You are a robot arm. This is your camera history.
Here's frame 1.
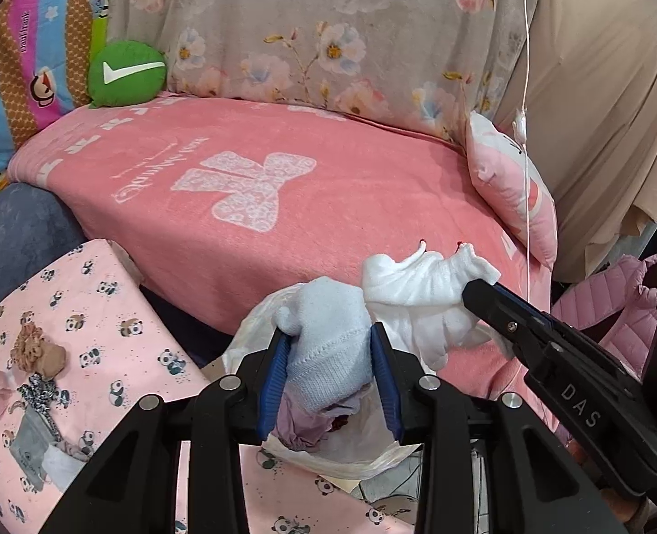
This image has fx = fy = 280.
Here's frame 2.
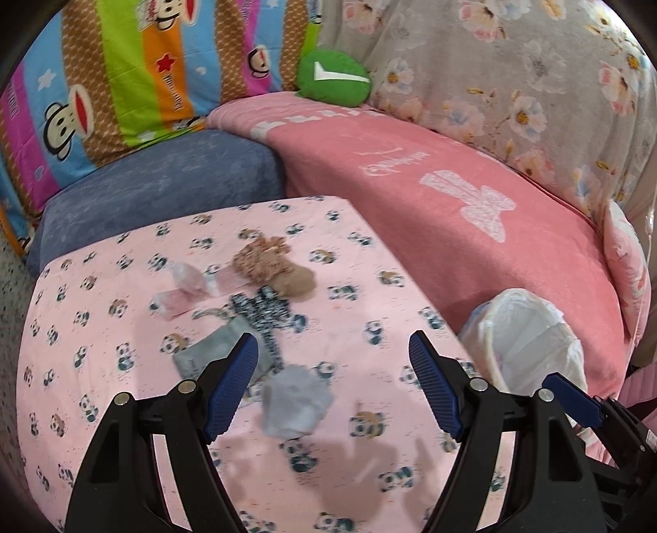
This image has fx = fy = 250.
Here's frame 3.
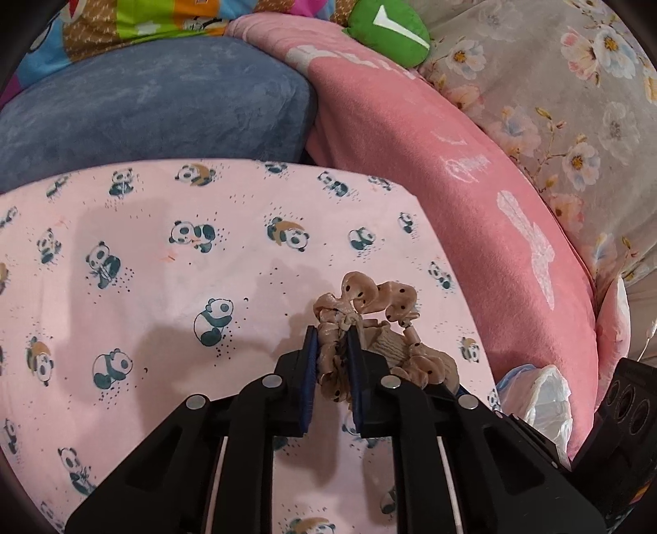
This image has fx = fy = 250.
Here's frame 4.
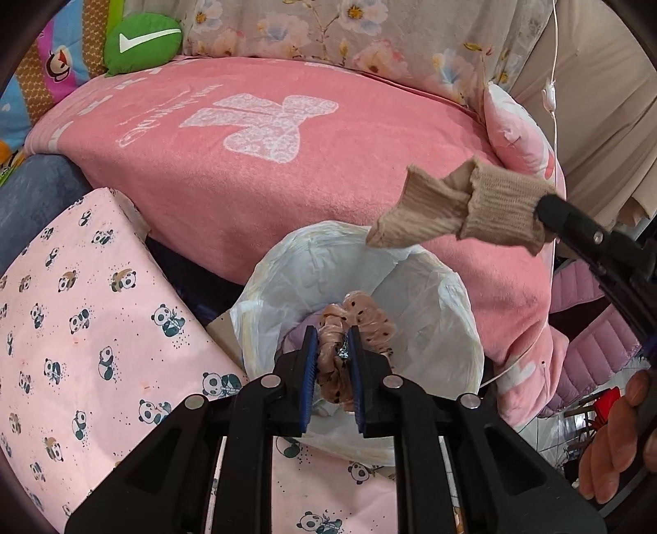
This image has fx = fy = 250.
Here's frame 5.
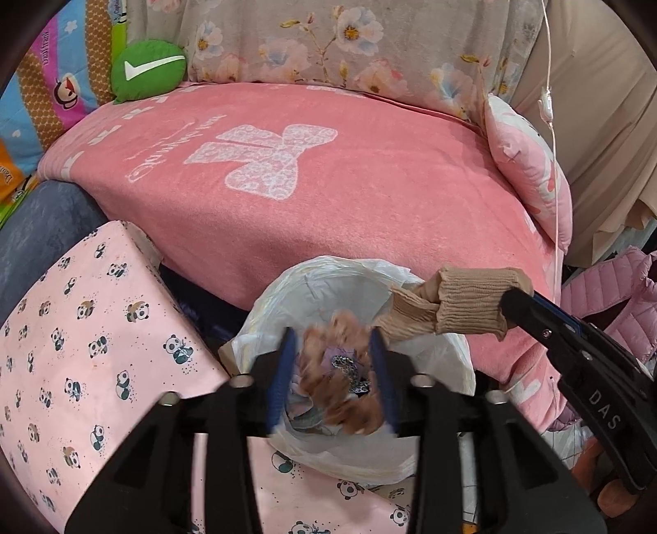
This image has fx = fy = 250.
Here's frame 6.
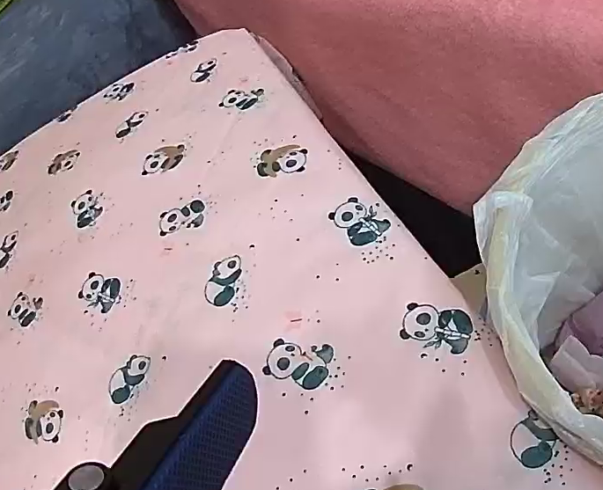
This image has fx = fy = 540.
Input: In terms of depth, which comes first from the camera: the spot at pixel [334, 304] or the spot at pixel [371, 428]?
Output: spot at pixel [371, 428]
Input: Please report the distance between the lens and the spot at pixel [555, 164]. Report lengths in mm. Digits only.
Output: 274
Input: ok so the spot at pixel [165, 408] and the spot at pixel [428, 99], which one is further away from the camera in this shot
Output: spot at pixel [428, 99]
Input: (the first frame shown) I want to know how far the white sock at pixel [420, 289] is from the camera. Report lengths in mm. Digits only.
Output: 143
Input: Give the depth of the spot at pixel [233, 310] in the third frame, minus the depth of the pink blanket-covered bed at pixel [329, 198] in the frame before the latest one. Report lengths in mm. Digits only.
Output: -184
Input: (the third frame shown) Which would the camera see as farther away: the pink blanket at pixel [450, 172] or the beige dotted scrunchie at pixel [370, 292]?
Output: pink blanket
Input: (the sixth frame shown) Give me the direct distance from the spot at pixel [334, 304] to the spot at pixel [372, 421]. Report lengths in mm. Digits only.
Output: 66
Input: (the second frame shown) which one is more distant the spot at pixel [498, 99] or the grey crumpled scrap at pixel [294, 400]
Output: spot at pixel [498, 99]
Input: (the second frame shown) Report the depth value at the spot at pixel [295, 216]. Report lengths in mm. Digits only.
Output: 410
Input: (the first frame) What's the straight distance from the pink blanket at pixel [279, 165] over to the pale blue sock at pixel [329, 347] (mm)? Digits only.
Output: 504
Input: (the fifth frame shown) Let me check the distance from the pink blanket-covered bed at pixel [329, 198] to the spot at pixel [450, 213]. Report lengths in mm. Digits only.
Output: 191
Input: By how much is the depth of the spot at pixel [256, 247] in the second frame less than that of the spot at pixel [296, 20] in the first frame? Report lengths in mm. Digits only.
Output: 303
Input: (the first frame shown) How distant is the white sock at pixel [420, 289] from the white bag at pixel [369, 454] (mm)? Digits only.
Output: 217
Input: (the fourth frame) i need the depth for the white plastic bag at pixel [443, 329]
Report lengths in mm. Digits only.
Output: 274
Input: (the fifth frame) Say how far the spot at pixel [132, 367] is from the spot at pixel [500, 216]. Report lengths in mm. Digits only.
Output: 602
